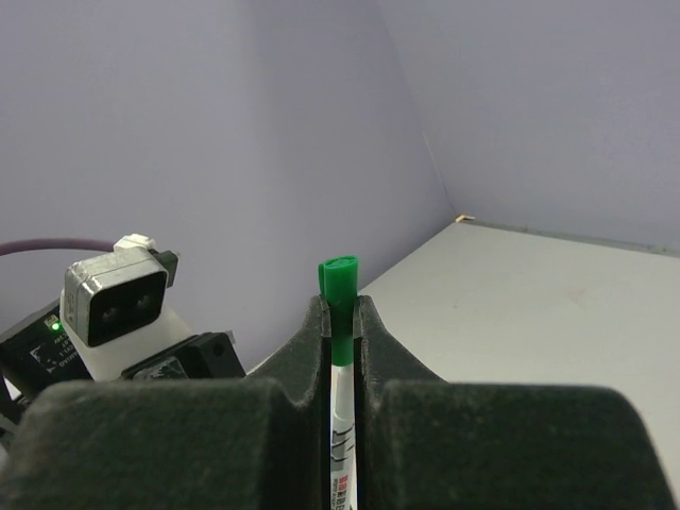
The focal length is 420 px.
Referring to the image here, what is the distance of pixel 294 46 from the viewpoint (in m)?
0.73

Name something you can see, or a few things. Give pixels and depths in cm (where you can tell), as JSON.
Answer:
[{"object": "cap", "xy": [340, 299], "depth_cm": 13.4}, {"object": "pen", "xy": [343, 426]}]

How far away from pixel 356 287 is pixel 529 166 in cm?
67.4

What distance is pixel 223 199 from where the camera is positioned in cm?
73.3

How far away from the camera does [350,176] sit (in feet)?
2.73

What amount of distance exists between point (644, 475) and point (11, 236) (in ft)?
2.54

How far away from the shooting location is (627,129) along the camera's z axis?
54.2 cm

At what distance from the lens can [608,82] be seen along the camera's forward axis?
1.736 ft

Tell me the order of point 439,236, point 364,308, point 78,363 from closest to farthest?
point 364,308
point 78,363
point 439,236

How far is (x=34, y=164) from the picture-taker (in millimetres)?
600

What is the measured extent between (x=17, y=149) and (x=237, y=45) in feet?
1.20

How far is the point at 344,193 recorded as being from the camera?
835mm

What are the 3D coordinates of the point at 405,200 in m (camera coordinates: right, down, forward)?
(0.126, -0.130, 0.903)

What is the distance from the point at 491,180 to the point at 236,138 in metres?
0.48

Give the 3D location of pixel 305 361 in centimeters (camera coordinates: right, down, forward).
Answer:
(-0.9, 2.1, 8.7)

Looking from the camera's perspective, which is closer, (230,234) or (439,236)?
(230,234)

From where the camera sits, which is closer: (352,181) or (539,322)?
(539,322)

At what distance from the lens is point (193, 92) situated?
67.7 centimetres
